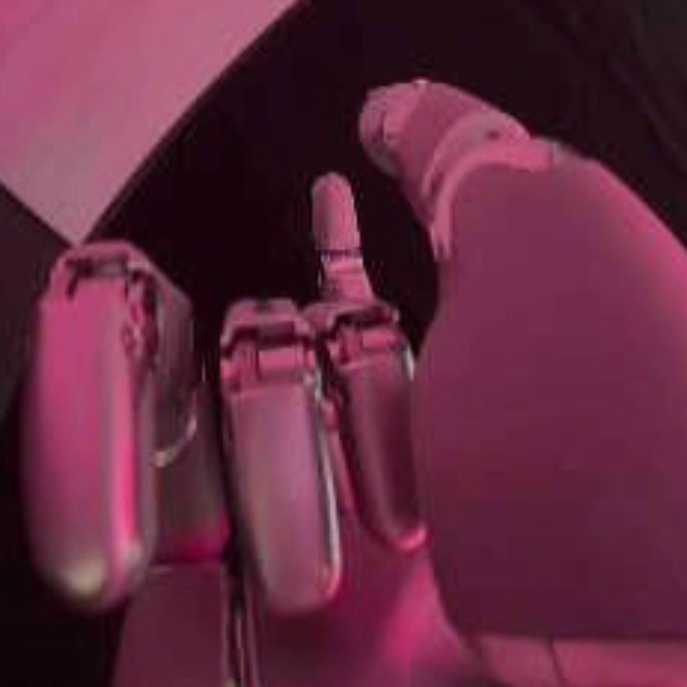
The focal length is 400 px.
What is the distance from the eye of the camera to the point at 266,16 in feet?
0.685

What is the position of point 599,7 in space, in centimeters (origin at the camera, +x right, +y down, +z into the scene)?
(61.8, -67.8, 70.7)

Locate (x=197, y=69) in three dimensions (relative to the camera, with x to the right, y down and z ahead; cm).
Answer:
(-8.4, -11.1, 19.1)

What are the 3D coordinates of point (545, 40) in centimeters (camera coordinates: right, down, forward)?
(41.8, -52.4, 67.7)

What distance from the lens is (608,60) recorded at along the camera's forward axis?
0.707 m

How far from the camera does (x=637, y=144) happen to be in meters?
0.717

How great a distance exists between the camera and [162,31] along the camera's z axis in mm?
148

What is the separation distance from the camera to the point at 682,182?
29.09 inches

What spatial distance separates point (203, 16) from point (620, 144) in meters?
0.912

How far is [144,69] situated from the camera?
0.507 feet

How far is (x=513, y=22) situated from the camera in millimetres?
664

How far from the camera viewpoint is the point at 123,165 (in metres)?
0.186

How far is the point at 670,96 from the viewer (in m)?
0.739
